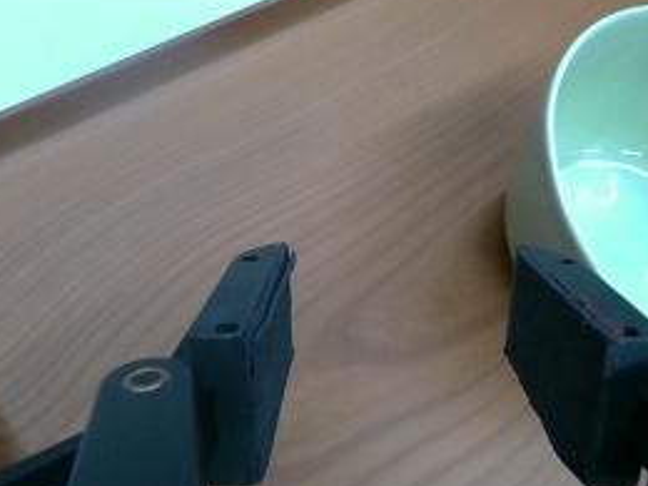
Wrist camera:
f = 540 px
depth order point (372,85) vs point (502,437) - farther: point (372,85)
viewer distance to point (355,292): 182 mm
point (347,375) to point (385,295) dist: 30 mm
